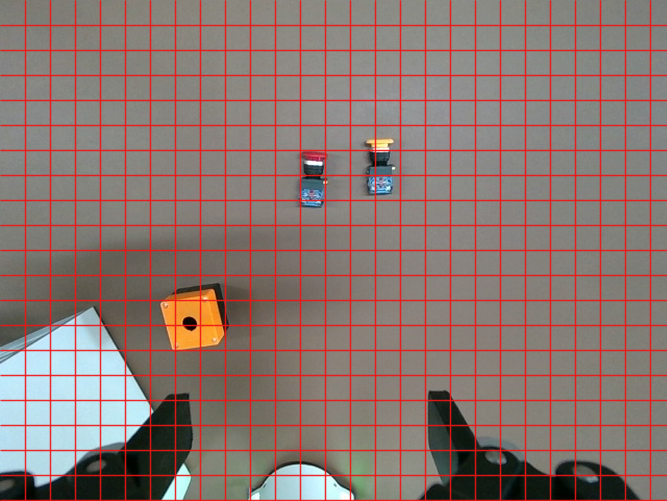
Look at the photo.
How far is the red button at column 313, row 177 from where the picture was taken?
Roughly 58.3 cm.
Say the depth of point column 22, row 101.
That's 57.7 cm.
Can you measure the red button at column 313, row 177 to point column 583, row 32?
Just about 42.3 cm.
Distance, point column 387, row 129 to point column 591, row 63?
Roughly 30.0 cm.
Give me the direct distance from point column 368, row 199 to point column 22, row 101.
They're about 52.1 cm apart.
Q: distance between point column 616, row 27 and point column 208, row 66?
Looks like 57.0 cm.
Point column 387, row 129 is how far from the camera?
It's about 58.5 cm away.
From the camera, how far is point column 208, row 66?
56.6 cm.
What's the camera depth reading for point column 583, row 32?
Looks like 55.4 cm.
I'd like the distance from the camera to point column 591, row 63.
Close to 56.2 cm.
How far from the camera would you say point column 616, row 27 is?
Approximately 55.2 cm.
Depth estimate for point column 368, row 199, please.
I'd estimate 60.8 cm.
